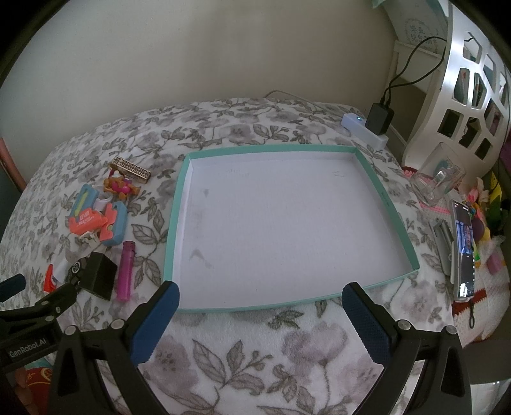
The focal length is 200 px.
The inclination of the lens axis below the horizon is 53°.
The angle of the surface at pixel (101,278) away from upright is 2°.
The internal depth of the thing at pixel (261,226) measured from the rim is 0.9 in.
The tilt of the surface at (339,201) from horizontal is 0°.
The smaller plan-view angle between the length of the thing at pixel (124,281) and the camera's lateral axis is 82°.
